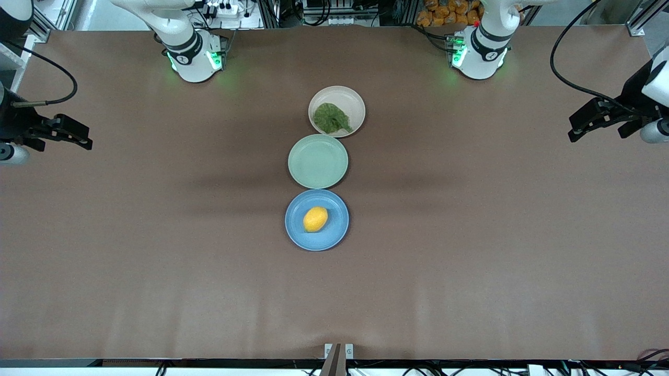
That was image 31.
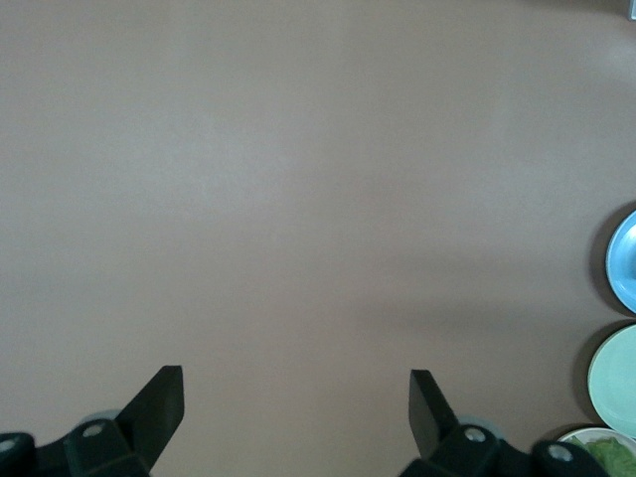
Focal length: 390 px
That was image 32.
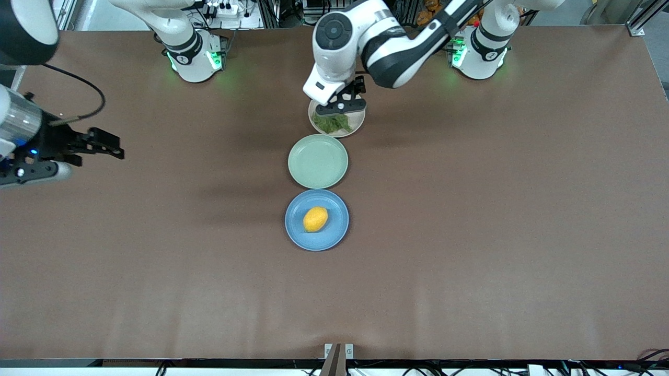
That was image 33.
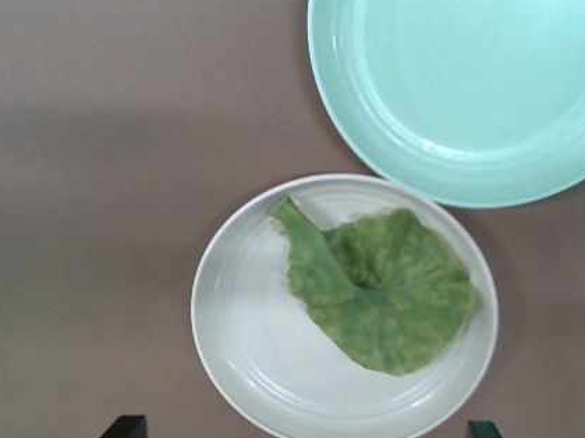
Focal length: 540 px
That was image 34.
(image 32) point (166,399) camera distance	13.4 cm
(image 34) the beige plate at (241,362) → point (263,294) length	5.3 cm
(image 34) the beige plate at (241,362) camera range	37.8 cm
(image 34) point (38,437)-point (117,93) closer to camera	point (117,93)
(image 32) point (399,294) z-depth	64.2 cm
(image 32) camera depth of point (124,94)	62.7 cm
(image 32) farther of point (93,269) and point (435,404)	point (93,269)
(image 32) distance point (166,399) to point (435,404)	9.2 cm
